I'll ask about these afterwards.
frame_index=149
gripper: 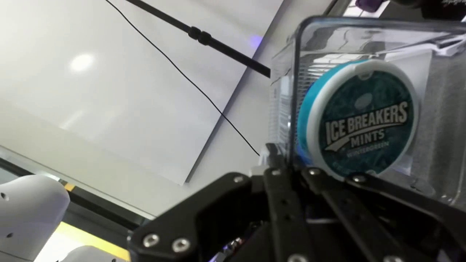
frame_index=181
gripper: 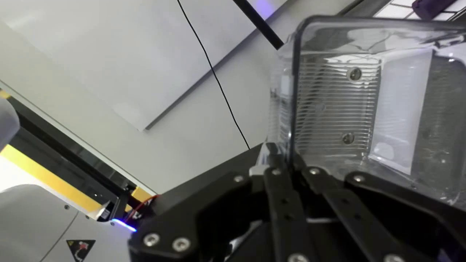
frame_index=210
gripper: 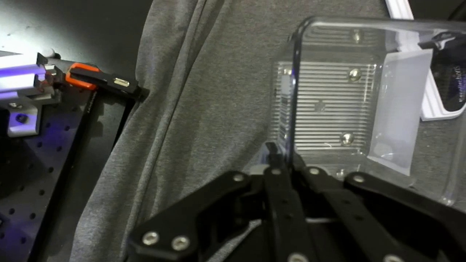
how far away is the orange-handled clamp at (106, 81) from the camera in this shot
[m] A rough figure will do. About 0.30 m.
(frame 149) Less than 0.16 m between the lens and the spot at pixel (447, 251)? Yes.
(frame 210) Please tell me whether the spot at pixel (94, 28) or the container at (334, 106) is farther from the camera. The spot at pixel (94, 28).
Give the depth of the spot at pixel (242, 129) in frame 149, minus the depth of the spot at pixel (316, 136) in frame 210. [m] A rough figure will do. 0.91 m.
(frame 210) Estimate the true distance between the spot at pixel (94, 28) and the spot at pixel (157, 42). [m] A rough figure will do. About 0.10 m.
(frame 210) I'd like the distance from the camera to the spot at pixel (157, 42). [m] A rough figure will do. About 0.35 m.
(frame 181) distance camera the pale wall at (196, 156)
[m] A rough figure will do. About 1.24 m.
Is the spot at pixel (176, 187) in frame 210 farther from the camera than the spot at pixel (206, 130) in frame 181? No.
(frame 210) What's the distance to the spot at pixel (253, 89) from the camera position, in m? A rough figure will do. About 0.34 m.
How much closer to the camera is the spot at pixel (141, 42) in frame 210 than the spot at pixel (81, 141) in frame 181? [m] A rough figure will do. 0.86 m.
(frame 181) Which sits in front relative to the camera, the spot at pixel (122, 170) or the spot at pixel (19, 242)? The spot at pixel (19, 242).
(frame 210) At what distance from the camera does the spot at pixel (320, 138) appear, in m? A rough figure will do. About 0.21 m.
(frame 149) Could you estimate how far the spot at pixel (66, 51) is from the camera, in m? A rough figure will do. About 1.02 m.
